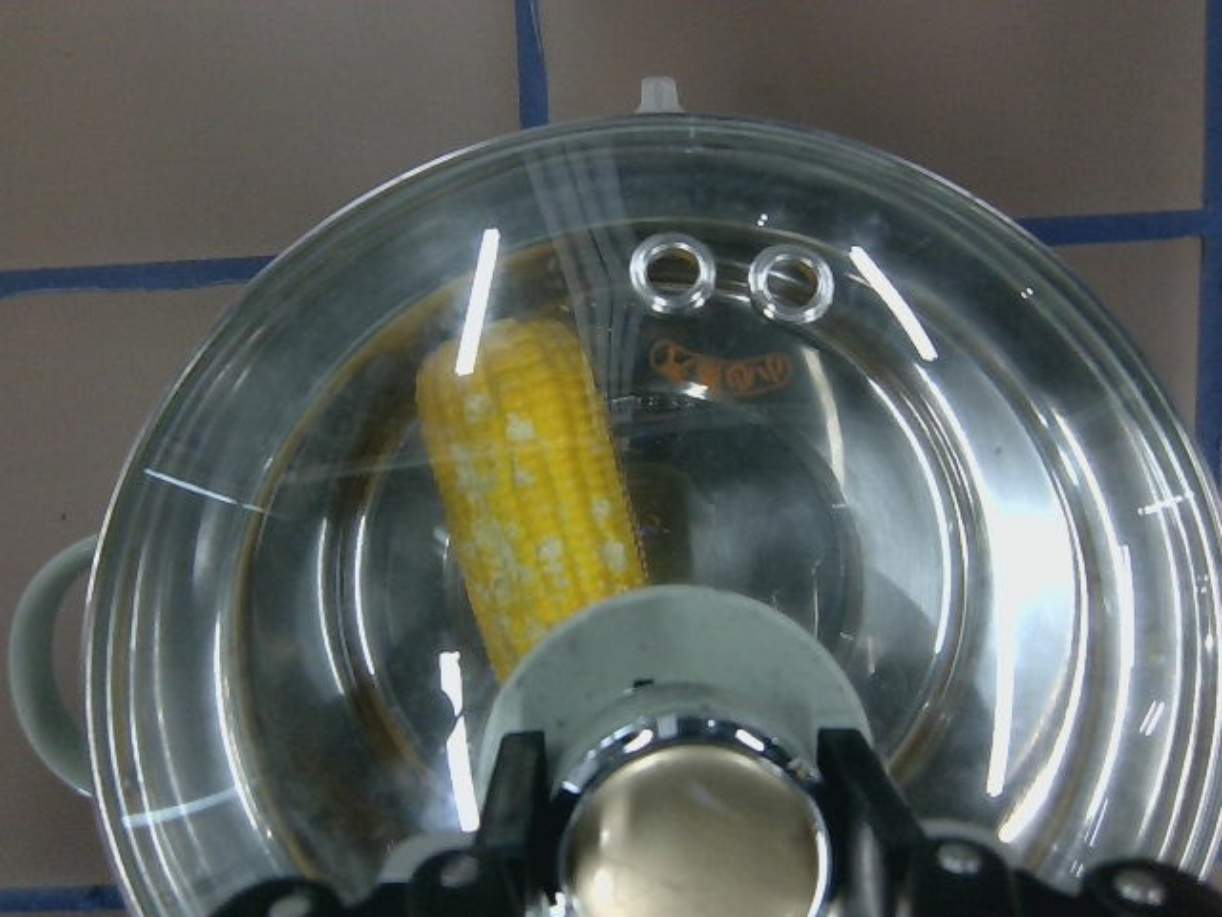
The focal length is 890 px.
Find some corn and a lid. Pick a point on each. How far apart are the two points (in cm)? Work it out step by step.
Corn: pixel (545, 545), depth: about 23.4 cm
Lid: pixel (892, 486), depth: about 25.9 cm
Offset in the image plane: about 10.1 cm
Depth offset = 25.9 - 23.4 = 2.5 cm
Total distance = sqrt(offset in the image plane^2 + depth offset^2) = sqrt(10.1^2 + 2.5^2) = 10.4 cm
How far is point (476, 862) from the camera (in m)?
0.111
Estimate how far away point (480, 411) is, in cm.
22.9
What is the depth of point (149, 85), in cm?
30.9
